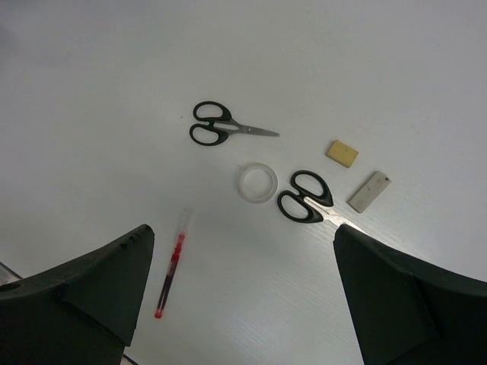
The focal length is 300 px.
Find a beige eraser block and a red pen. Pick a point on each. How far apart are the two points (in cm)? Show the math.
Beige eraser block: at (340, 152), depth ~ 36.2 cm
Red pen: at (181, 232), depth ~ 38.7 cm
Difference in the image plane ~ 22.2 cm
Depth difference = 38.7 - 36.2 = 2.5 cm
Distance = sqrt(difference in the image plane**2 + depth difference**2) = sqrt(22.2**2 + 2.5**2) = 22.3 cm
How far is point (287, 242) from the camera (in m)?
0.373
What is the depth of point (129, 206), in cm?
39.7
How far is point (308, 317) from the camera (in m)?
0.364
